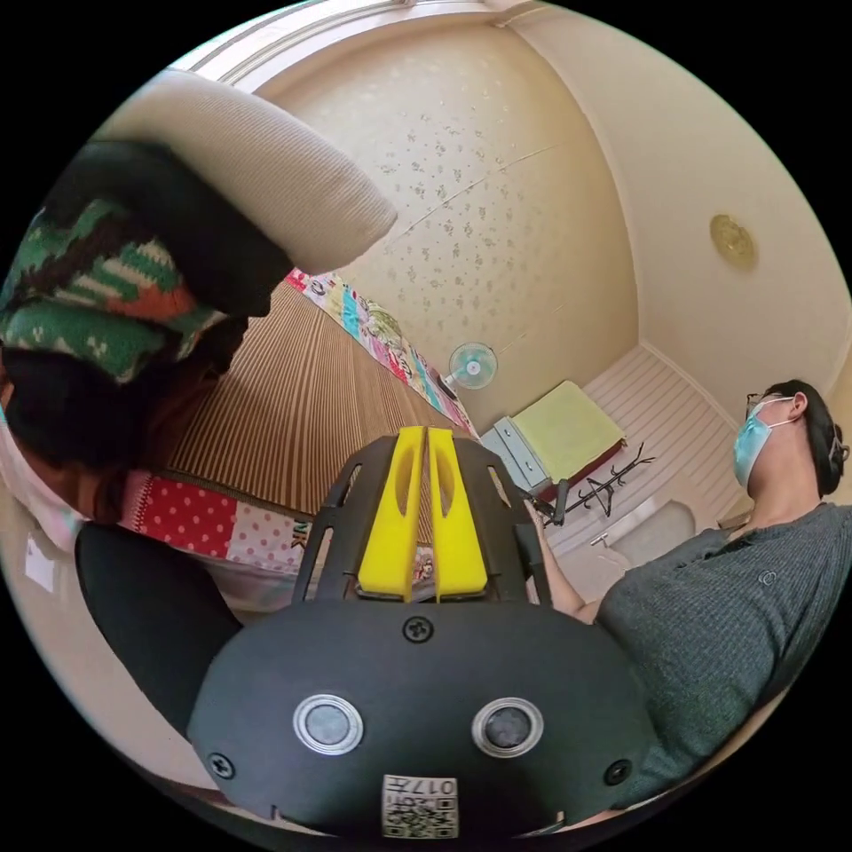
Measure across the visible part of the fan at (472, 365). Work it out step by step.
Actual span ≈ 48.2 cm
Opposite edges: (449, 372), (496, 359)
Span in pixels = sqrt((496 - 449)^2 + (372 - 359)^2) = 49 px
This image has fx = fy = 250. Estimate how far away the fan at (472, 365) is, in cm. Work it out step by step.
Depth = focal length * actual span / span in pixels = 250 * 48.2 / 49 = 245.9 cm
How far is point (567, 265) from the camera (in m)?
2.108
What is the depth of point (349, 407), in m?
0.790
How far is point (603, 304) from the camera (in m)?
2.560
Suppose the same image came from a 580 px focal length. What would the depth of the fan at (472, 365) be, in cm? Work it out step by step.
Depth = focal length * actual span / span in pixels = 580 * 48.2 / 49 = 570.5 cm
